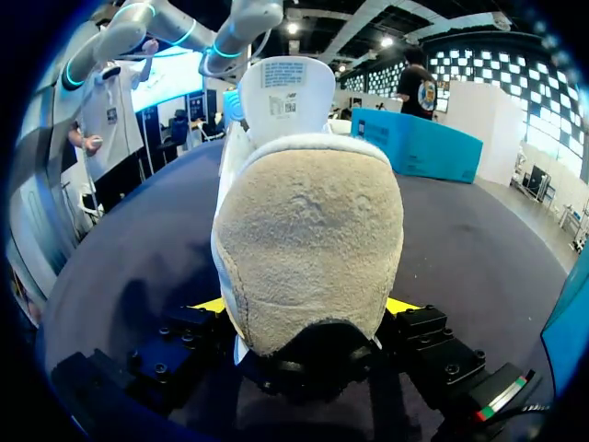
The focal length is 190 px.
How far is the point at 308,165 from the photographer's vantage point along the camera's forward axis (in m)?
0.053

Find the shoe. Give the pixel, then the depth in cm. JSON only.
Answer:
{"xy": [309, 239], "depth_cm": 5.7}

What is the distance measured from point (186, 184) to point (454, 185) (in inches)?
24.07

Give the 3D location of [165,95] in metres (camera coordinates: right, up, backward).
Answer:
(-1.498, 1.380, -1.261)

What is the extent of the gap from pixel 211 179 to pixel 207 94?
16.778 ft

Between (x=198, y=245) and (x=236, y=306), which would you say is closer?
(x=236, y=306)

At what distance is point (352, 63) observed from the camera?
5.197 meters

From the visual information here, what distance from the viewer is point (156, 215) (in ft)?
0.770

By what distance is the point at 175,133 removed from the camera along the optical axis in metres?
2.253

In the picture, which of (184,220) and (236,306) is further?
(184,220)

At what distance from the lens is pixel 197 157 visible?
0.511 meters

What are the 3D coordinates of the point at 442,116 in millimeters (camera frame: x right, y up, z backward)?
(4298, 3501, -4312)

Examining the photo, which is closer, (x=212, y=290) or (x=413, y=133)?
(x=212, y=290)

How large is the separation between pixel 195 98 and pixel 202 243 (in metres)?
5.213

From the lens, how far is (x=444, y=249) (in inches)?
7.36

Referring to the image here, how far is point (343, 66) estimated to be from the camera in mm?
5276

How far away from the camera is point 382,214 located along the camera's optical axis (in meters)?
0.058

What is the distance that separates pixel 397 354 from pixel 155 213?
0.340 m
